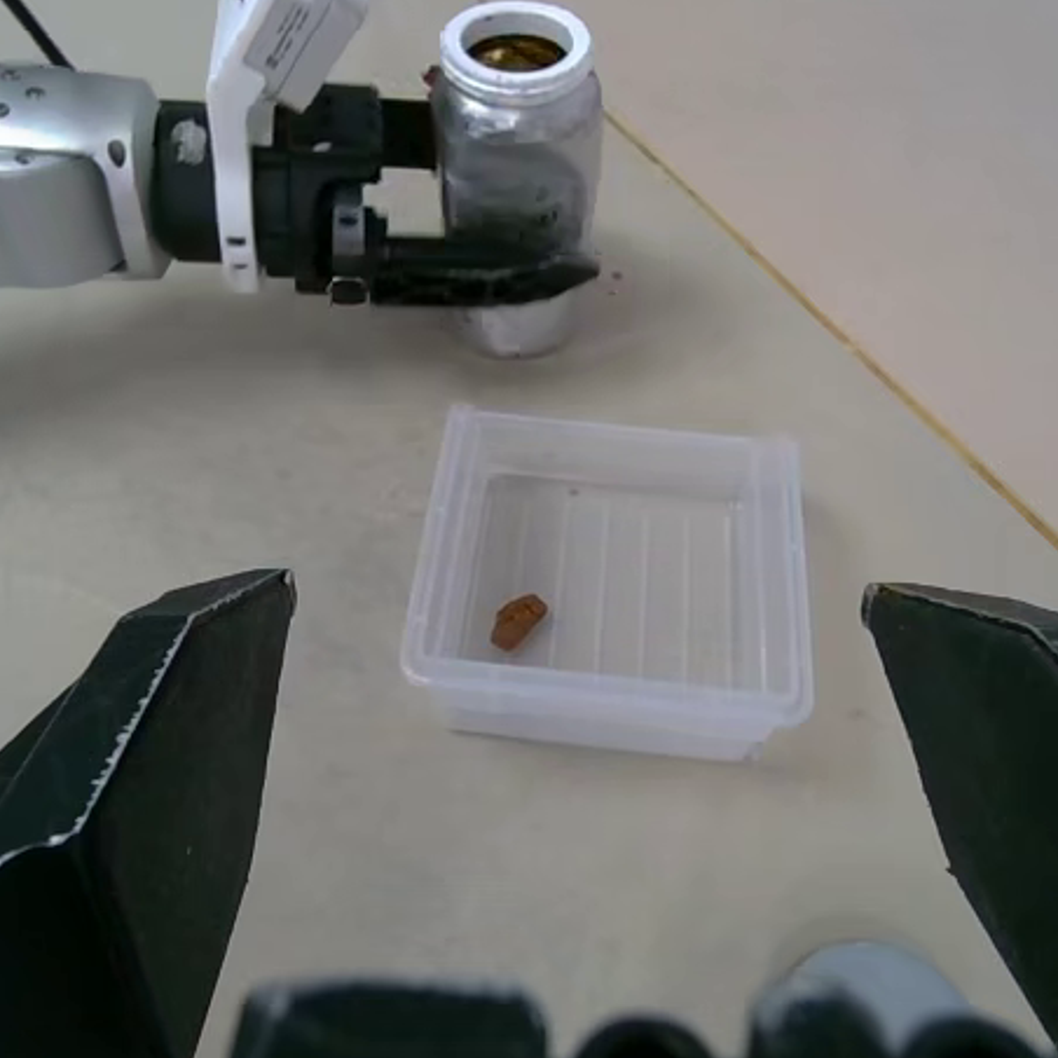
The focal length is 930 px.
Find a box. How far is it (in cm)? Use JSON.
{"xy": [656, 539], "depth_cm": 30.4}
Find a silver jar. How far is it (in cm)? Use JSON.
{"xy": [516, 94], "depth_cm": 28.1}
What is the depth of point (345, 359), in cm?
34.0
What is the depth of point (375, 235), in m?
0.30
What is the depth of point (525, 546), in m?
0.30
